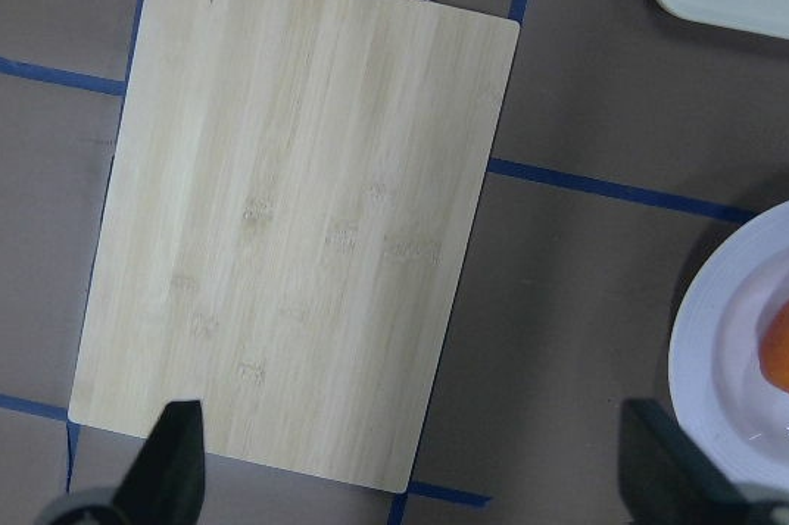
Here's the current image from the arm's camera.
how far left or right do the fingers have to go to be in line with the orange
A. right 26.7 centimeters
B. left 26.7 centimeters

A

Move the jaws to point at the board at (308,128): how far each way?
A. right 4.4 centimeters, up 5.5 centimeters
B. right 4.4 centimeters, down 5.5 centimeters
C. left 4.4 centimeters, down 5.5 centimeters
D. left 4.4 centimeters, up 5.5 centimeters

D

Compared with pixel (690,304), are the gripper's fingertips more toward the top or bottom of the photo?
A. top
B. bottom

B

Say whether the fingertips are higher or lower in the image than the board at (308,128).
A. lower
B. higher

A

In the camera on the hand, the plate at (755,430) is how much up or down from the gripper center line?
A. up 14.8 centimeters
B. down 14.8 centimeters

B

